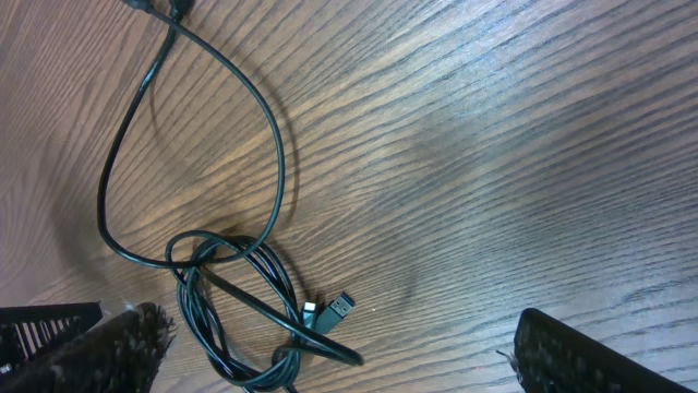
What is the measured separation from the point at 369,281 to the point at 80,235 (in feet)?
1.122

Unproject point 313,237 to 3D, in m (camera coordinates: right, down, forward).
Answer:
(-0.022, 0.029, 0.242)

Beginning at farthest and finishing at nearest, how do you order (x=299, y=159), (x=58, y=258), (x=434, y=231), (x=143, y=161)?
(x=58, y=258) > (x=143, y=161) > (x=299, y=159) > (x=434, y=231)

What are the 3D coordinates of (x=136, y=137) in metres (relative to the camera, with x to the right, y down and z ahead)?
(-0.174, -0.048, 0.292)

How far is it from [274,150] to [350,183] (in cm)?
5.8

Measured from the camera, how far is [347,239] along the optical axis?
0.231 metres

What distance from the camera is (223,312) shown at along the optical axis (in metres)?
0.313

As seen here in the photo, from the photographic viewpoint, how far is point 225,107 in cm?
24.2

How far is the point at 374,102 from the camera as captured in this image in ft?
0.640

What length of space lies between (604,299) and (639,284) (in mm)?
17

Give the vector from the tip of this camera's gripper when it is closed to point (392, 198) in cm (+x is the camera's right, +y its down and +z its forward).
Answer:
(2.7, -3.3, 11.3)

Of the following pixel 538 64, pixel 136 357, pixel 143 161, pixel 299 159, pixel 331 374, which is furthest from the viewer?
pixel 143 161

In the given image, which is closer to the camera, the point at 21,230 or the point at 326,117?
the point at 326,117

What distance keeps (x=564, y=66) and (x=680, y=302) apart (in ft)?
0.395

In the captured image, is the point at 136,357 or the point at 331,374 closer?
the point at 136,357

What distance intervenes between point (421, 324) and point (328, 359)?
0.292 feet

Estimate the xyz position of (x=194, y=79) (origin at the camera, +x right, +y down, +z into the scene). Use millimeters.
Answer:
(-106, -81, 246)

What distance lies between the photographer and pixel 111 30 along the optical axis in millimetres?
268

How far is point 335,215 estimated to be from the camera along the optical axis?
22.9 centimetres

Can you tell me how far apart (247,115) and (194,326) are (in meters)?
0.195

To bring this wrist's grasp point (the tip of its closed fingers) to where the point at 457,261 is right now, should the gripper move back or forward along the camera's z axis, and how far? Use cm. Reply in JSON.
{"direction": "forward", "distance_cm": 10.7}

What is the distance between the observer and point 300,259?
0.831ft

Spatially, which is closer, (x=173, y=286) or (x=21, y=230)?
(x=173, y=286)

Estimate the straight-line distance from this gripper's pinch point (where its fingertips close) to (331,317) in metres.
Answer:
0.162

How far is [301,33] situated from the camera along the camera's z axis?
0.662 feet

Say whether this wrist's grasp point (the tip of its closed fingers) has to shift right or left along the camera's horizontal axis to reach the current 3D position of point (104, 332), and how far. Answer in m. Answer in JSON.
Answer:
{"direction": "left", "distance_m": 0.050}

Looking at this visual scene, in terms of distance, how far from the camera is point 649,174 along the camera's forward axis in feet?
0.496
